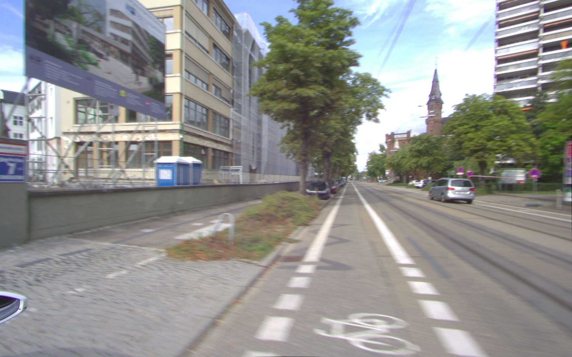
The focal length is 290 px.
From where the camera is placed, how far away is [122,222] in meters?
8.40

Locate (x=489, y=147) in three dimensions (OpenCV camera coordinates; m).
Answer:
(20.32, -3.51, 29.27)

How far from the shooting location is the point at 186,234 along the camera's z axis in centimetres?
766

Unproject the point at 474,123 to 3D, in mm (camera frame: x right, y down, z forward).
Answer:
(19608, -6026, 30547)

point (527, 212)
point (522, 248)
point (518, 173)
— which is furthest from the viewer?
point (518, 173)

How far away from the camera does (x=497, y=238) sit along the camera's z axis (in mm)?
7966

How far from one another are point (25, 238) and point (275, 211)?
6.48 m

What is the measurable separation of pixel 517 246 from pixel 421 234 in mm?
2139

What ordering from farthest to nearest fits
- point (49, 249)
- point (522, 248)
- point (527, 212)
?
point (527, 212), point (522, 248), point (49, 249)

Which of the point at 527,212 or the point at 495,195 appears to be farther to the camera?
the point at 495,195

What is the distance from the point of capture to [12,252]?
5.38 metres

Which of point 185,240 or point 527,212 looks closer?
point 185,240

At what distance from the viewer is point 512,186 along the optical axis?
3828 centimetres

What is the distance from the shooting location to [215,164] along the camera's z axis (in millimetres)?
34551

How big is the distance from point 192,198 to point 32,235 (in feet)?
20.6

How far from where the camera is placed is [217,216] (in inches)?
432

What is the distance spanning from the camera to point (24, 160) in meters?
5.68

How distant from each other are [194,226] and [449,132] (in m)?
32.5

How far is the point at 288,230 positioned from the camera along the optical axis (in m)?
8.80

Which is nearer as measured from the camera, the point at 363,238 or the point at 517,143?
the point at 363,238

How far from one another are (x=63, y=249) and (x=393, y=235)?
7758 mm

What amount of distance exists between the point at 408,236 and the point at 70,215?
850 cm

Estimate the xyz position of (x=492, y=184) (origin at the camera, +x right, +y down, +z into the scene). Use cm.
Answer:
(3193, 7, 4523)
